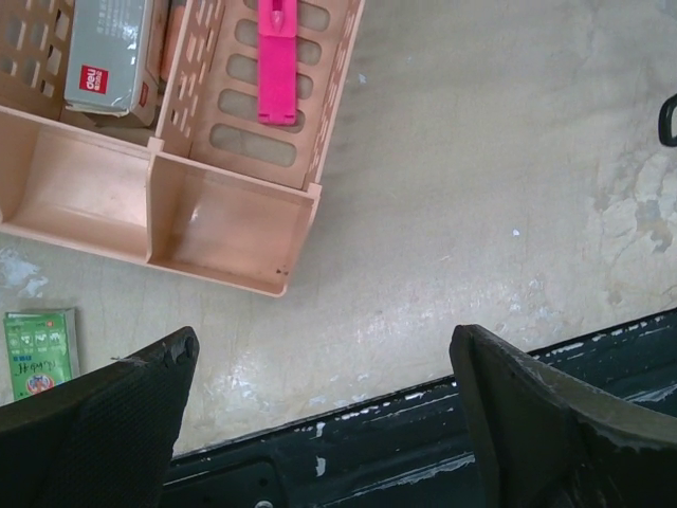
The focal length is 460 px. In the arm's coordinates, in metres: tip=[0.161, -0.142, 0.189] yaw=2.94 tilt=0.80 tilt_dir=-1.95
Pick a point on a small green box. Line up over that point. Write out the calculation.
Small green box: at (39, 352)
Going straight down, the gripper lands at: (298, 281)
Gap right in the image ≈ -0.160 m
Gap up in the image ≈ -0.042 m
Image right, in the arm's axes = (cos(yaw), sin(yaw)) = (cos(2.94), sin(2.94)) = (-0.980, 0.200)
Image up, in the arm's axes = (-sin(yaw), cos(yaw)) = (-0.200, -0.980)
Move = gap right * image right + gap up * image up = -0.160 * (-0.980, 0.200) + (-0.042) * (-0.200, -0.980) = (0.165, 0.009) m
New position = tip + move = (0.161, -0.142) + (0.165, 0.009) = (0.326, -0.133) m
Distance to move = sqrt(0.165^2 + 0.009^2) = 0.165 m
Lined up already (within 0.02 m)? 0.165 >= 0.02, so no
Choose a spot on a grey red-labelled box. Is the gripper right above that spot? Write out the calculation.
Grey red-labelled box: at (107, 54)
Going straight down, the gripper lands at: (298, 281)
Gap right in the image ≈ -0.103 m
Gap up in the image ≈ 0.126 m
Image right, in the arm's axes = (cos(yaw), sin(yaw)) = (cos(2.94), sin(2.94)) = (-0.980, 0.200)
Image up, in the arm's axes = (-sin(yaw), cos(yaw)) = (-0.200, -0.980)
Move = gap right * image right + gap up * image up = -0.103 * (-0.980, 0.200) + 0.126 * (-0.200, -0.980) = (0.076, -0.144) m
New position = tip + move = (0.161, -0.142) + (0.076, -0.144) = (0.237, -0.286) m
Distance to move = sqrt(0.076^2 + (-0.144)^2) = 0.163 m
Lined up (within 0.02 m)? 0.163 >= 0.02, so no
